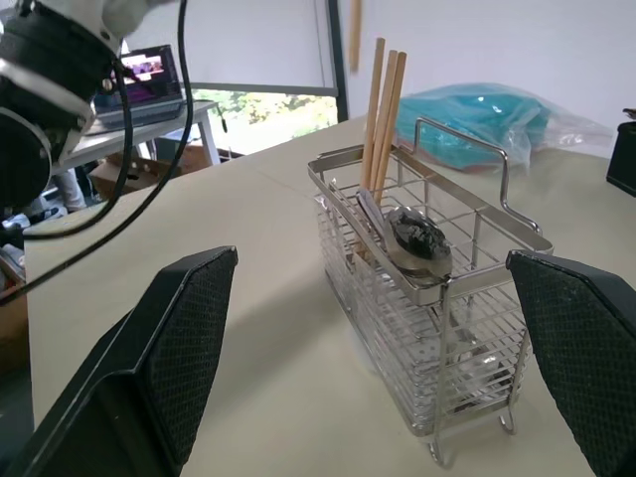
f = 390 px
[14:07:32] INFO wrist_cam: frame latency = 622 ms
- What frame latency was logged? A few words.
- 622 ms
- For this image, determine the depth of the metal spoon seen at (411, 238). A rough figure will do.
- 19 cm
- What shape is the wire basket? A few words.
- long rectangular box
- How far is the surface at (200, 376) from me, looking through this camera? A rough figure will do.
- 8 cm
- please estimate depth for the surface at (18, 202)
A rough figure will do.
- 23 cm
- What is the distance between the camera and the surface at (46, 63)? A rough figure will do.
- 23 cm
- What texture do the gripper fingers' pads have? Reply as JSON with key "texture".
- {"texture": "fine mesh-like grid"}
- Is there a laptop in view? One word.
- Yes
